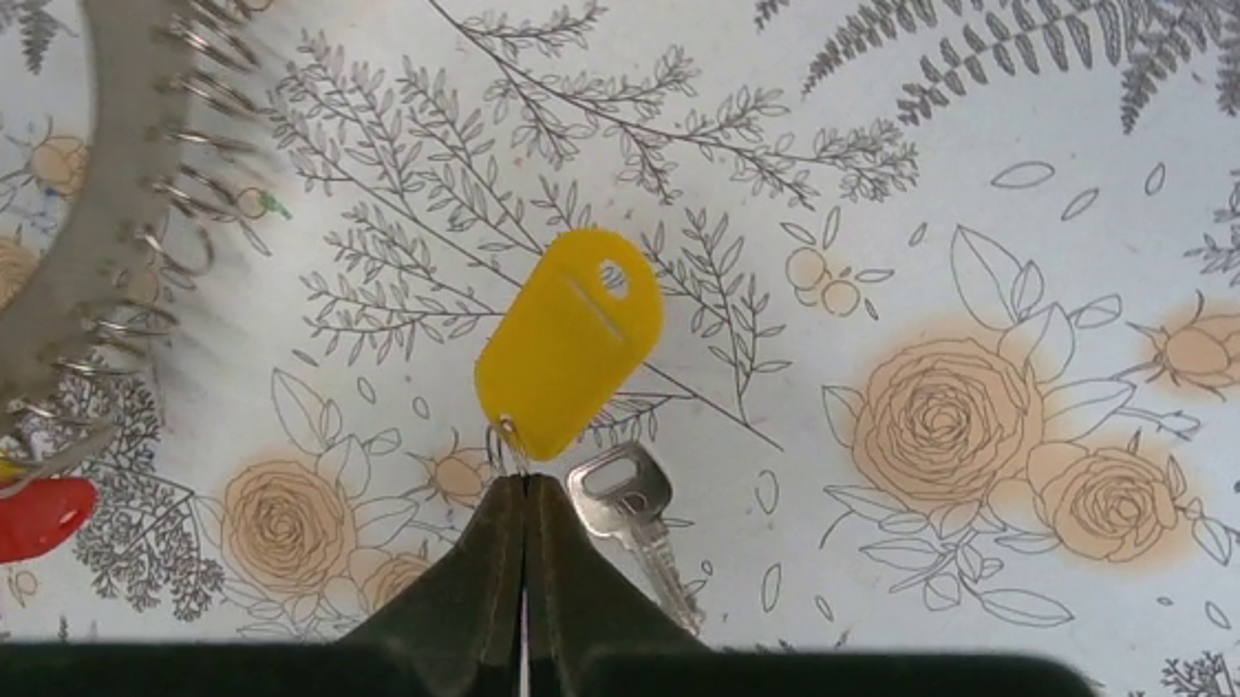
Going straight from the plain silver key seen at (x=618, y=492) to the yellow plastic tag seen at (x=570, y=338) covers 9.5 centimeters.
The yellow plastic tag seen at (x=570, y=338) has a depth from the camera of 13.2 centimeters.
The depth at the plain silver key seen at (x=618, y=492) is 21.9 centimeters.
For the yellow plastic tag seen at (x=570, y=338), the width is 2.1 centimeters.
